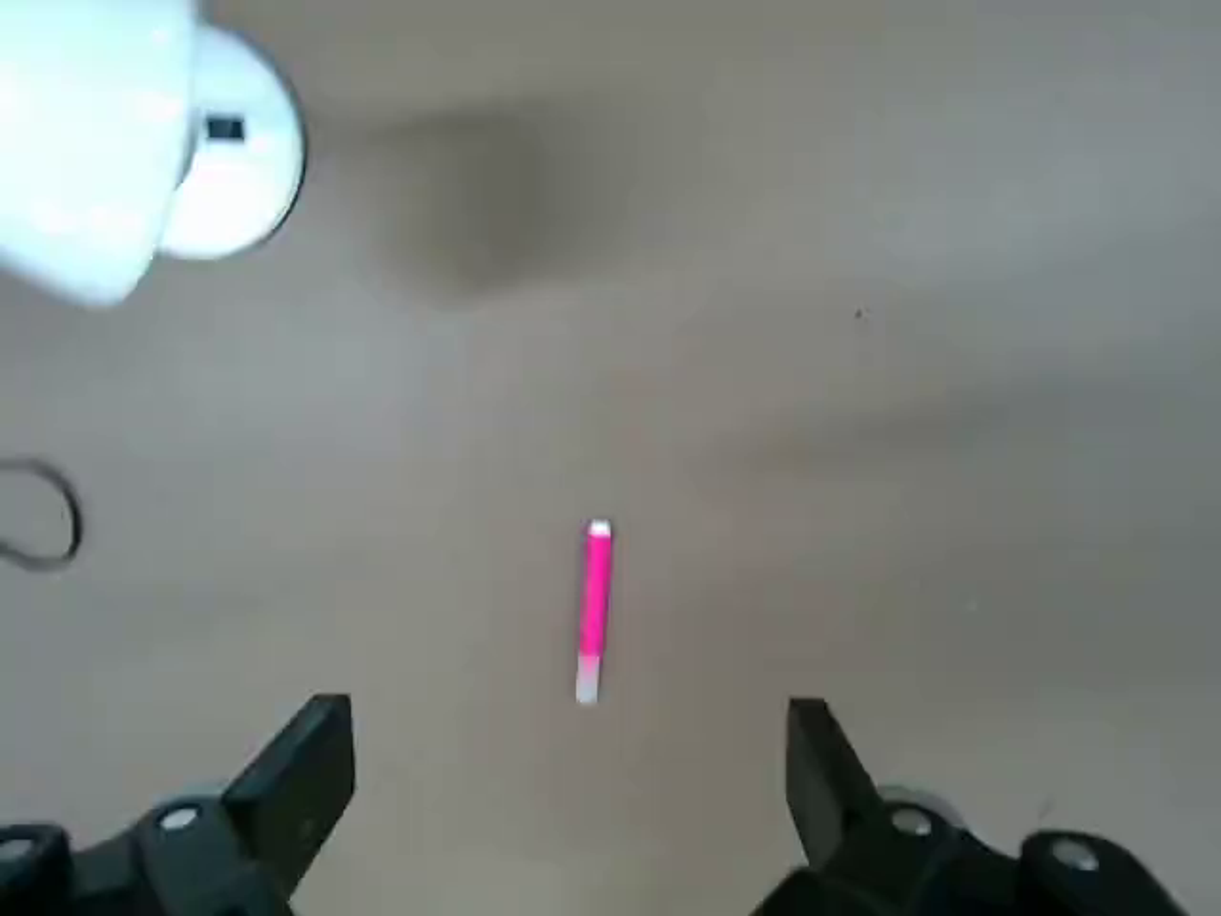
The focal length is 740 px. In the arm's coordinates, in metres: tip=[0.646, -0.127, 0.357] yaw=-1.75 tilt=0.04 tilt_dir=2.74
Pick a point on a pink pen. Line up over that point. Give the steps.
Pink pen: at (600, 542)
Going straight down, the gripper lands at: (614, 458)
Error right in the picture ~ -0.010 m
Error up in the picture ~ -0.057 m
Picture right, in the arm's axes = (cos(yaw), sin(yaw)) = (cos(-1.75), sin(-1.75)) = (-0.178, -0.984)
Picture up, in the arm's axes = (-sin(yaw), cos(yaw)) = (0.984, -0.178)
Move = error right * picture right + error up * picture up = -0.010 * (-0.178, -0.984) + (-0.057) * (0.984, -0.178) = (-0.054, 0.020) m
New position = tip + move = (0.646, -0.127) + (-0.054, 0.020) = (0.592, -0.107) m
Length of the move = sqrt((-0.054)**2 + 0.020**2) = 0.058 m
Lined up to begin with (within 0.02 m)? 0.058 >= 0.02, so no
